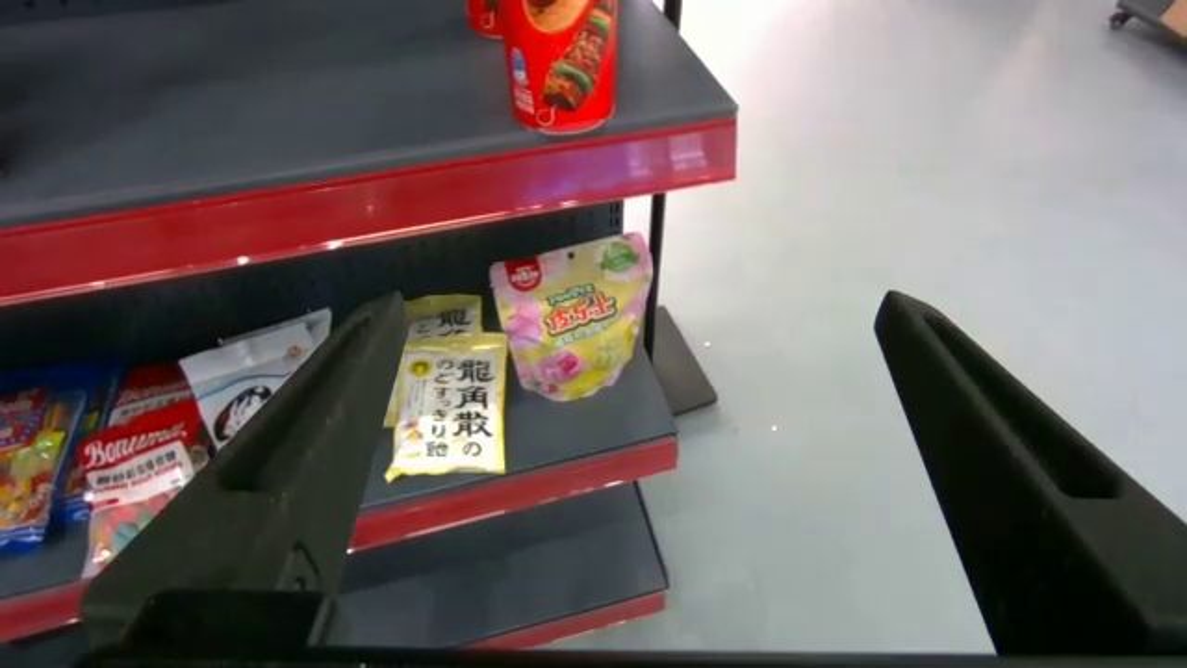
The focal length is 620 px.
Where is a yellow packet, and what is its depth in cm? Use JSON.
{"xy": [446, 401], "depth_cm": 72.8}
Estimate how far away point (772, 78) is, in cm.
228.1
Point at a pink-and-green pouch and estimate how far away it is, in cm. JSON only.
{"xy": [570, 318], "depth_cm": 67.4}
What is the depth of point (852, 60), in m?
2.363
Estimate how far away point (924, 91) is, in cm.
225.1
